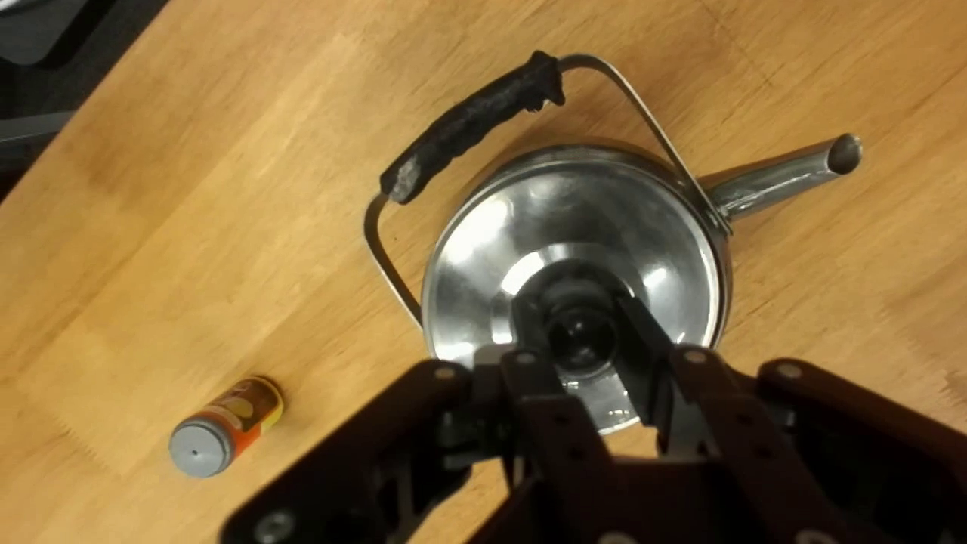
What's the grasp width for the small grey-capped bottle at (227,430) (cm)?
2.7 centimeters.
What is the distance between the camera and the small grey-capped bottle at (227,430) (cm)?
24.3 centimeters.
What would the small grey-capped bottle at (227,430) measure tip to tip (cm)?
5.7 centimeters.
